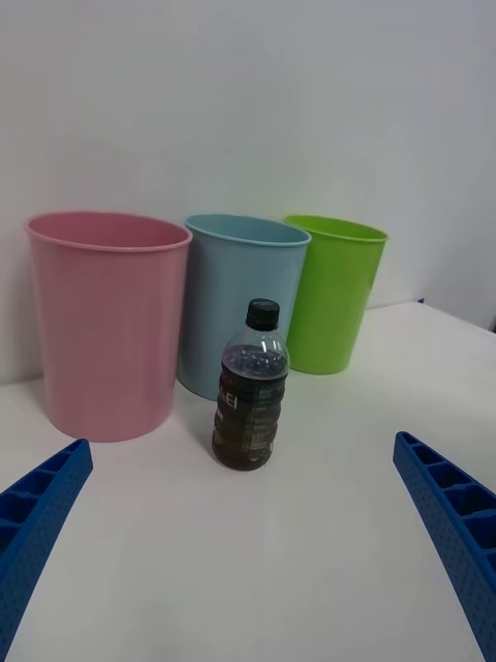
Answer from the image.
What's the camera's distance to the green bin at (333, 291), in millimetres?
594
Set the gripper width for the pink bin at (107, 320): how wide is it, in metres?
0.143
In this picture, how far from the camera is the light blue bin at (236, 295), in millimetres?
485
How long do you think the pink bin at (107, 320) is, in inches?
10.6
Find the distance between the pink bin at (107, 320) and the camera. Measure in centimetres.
39.1
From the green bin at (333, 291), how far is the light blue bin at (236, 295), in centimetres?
17.7
